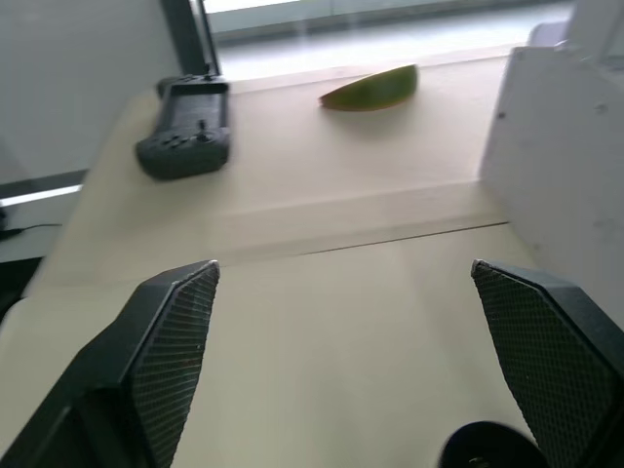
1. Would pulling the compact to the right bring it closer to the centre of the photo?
no
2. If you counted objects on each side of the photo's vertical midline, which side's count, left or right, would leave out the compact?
left
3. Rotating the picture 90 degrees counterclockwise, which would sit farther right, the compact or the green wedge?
the compact
